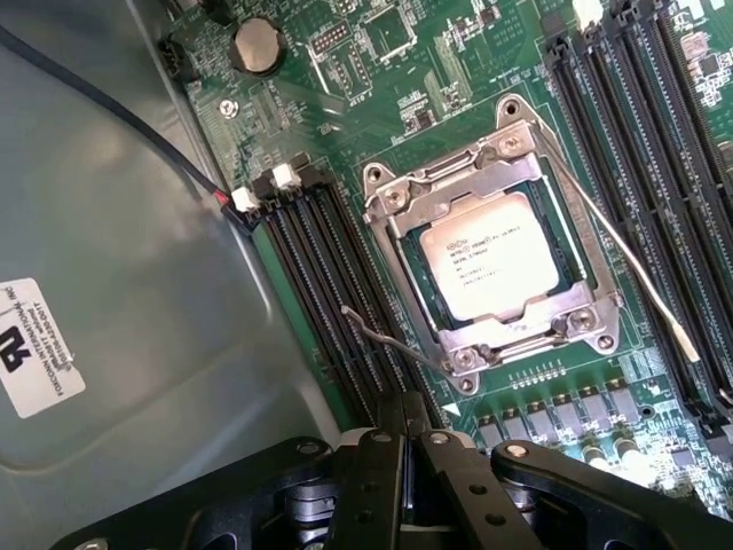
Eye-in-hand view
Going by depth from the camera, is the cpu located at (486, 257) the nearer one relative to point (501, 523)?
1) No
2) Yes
1)
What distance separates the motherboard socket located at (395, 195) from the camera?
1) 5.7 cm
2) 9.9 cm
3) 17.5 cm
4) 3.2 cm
3)
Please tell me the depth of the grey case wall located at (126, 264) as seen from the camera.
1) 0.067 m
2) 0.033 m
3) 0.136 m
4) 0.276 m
3)
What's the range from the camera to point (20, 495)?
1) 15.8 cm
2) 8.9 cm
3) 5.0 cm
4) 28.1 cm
2)
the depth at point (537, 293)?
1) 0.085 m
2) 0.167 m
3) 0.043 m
2)
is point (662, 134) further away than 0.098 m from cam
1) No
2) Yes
2)
